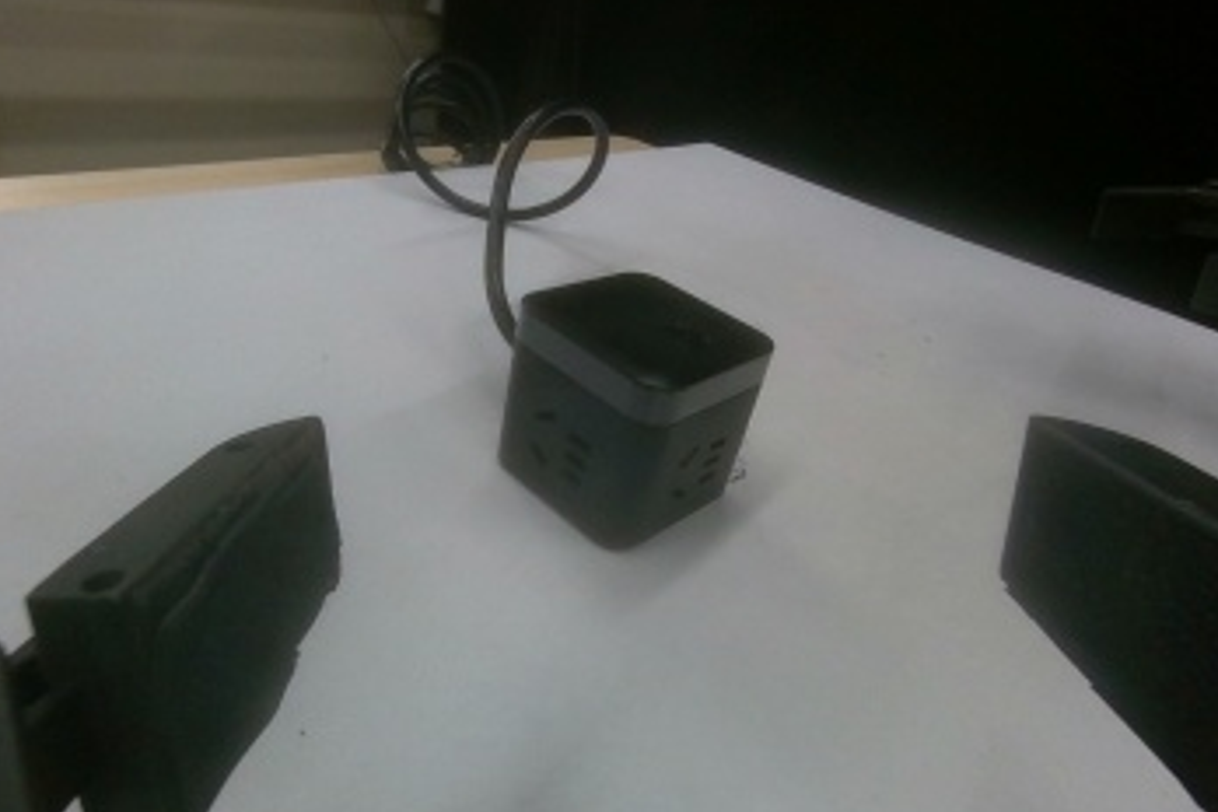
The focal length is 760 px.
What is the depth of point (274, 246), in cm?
34.7
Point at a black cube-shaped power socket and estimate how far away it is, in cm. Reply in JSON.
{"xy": [631, 404], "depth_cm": 19.6}
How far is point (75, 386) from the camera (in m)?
0.236
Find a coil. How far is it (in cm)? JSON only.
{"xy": [456, 124], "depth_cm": 54.3}
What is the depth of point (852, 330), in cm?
39.8
